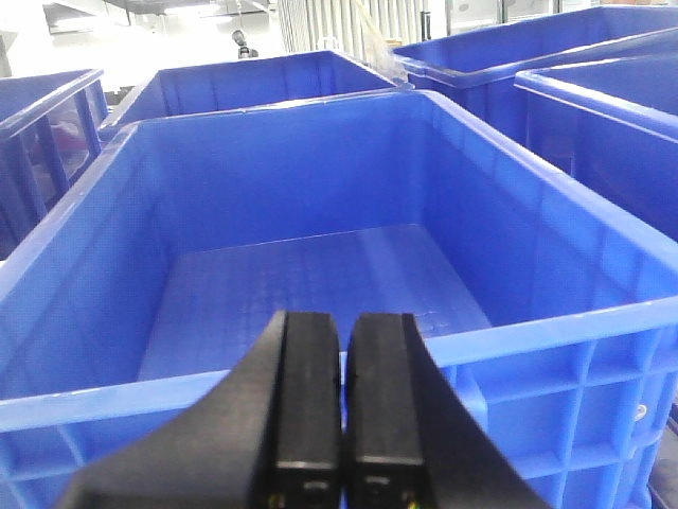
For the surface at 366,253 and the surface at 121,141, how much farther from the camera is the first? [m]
Depth difference is 0.090 m.

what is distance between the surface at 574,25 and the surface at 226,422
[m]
About 1.076 m apart.

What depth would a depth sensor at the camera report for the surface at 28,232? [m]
Its depth is about 0.604 m.

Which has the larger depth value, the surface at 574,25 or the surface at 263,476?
The farther one is the surface at 574,25.

